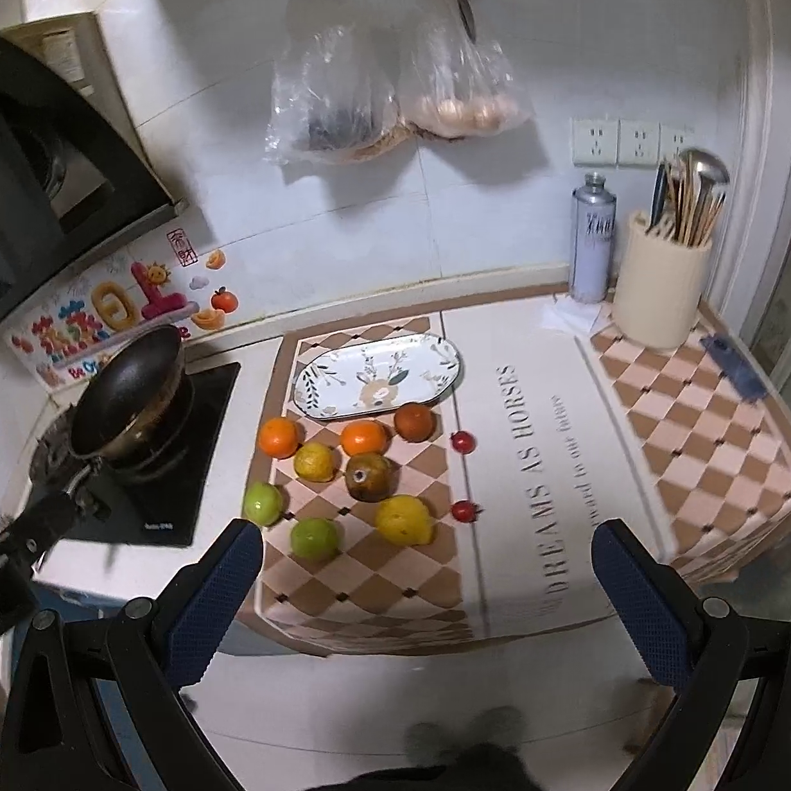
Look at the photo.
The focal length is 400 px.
Q: Which would need the larger protective sleeve, the flower-patterned plate at (377, 376) or the yellow lemon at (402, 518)?
A: the flower-patterned plate
Q: Claim one: the flower-patterned plate at (377, 376) is bigger than the yellow lemon. Claim two: the yellow lemon is bigger than the flower-patterned plate at (377, 376). Which claim is false, claim two or claim one?
A: claim two
